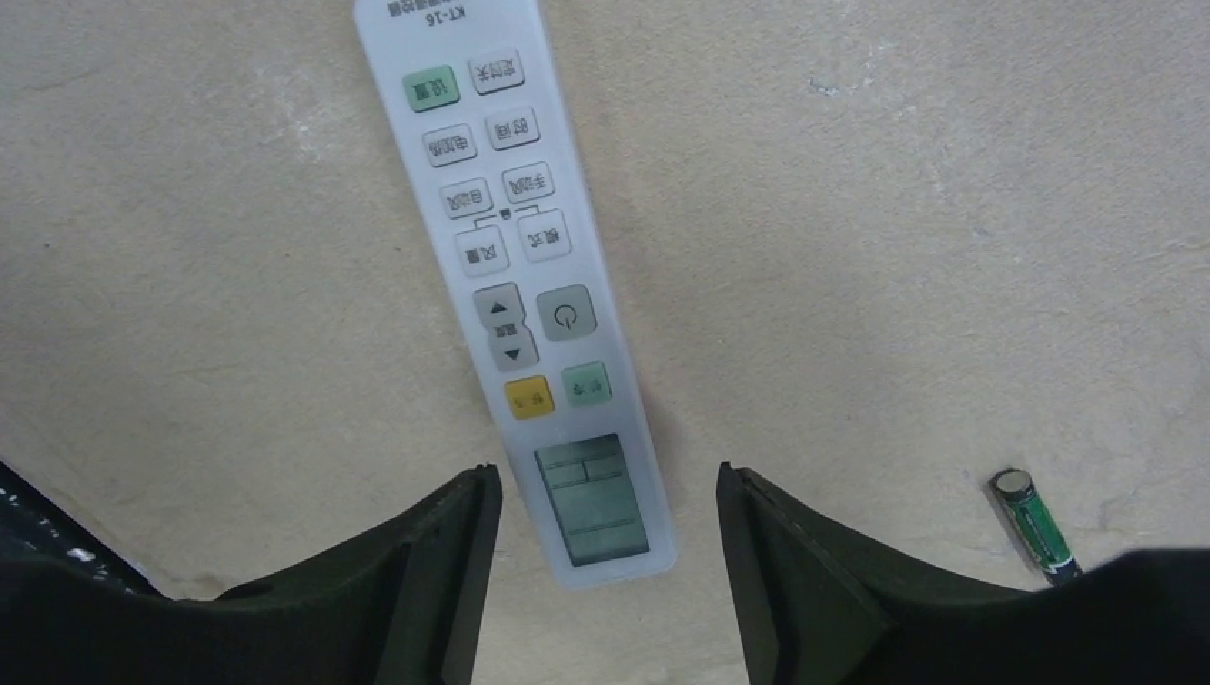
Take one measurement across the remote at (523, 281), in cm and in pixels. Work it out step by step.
Physical size ≈ 3.4 cm
Opposite edges: (453, 300), (602, 262)
Apparent size = √((602 - 453)² + (300 - 262)²) = 154 px
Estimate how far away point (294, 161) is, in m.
0.145
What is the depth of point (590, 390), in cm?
14.5
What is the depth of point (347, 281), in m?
0.156
